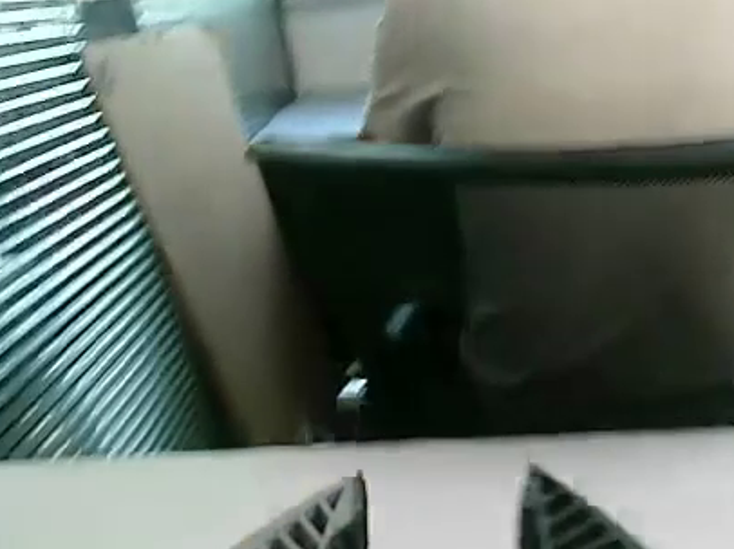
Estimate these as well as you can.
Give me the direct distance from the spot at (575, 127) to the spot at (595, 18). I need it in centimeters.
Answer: 7.9
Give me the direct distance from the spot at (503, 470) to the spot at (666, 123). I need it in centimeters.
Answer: 28.4
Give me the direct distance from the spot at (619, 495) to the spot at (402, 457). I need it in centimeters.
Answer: 13.6
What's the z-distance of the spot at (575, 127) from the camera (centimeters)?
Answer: 58.5
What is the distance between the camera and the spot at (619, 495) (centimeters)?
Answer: 42.0
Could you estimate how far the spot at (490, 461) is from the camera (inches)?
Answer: 18.6
